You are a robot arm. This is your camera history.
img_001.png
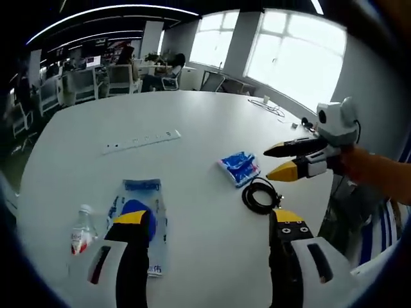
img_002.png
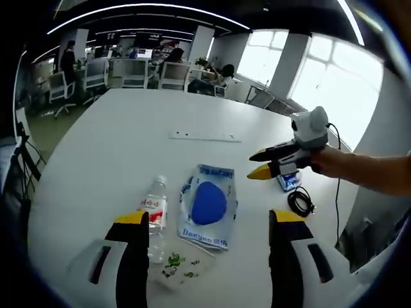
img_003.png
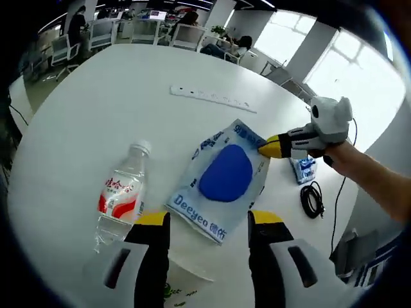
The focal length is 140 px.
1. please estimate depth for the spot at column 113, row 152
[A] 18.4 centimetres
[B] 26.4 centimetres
A
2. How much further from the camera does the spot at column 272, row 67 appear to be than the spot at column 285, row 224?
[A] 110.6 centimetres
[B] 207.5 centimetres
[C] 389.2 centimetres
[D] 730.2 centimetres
B
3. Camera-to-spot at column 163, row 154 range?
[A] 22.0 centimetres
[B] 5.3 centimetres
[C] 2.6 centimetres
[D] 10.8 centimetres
A
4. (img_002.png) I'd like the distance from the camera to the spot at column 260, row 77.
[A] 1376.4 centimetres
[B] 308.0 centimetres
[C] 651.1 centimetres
B
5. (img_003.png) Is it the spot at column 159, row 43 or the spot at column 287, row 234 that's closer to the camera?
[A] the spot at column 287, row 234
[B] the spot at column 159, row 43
A
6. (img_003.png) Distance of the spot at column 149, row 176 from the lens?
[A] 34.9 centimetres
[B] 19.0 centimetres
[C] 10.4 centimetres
B
